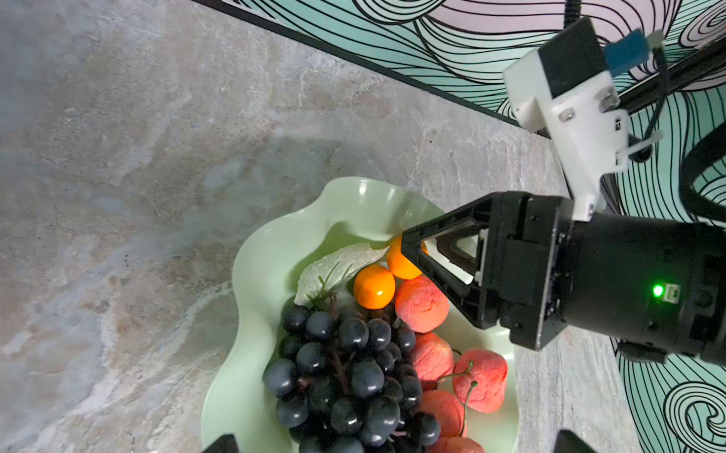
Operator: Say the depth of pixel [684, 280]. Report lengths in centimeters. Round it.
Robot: 12 cm
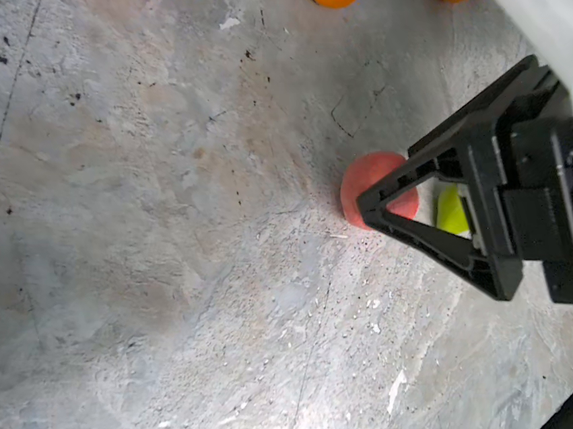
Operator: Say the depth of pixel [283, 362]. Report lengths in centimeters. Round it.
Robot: 22 cm
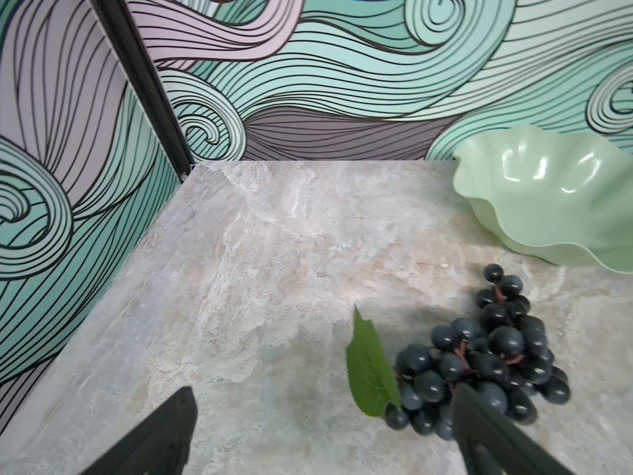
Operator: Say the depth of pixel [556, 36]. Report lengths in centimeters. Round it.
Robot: 35 cm
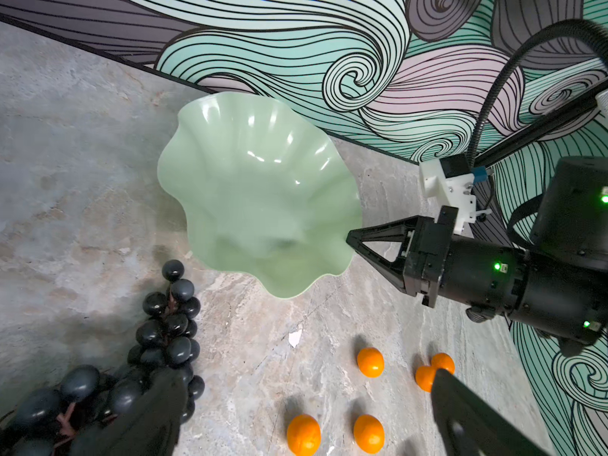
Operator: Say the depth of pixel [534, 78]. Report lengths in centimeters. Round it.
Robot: 48 cm
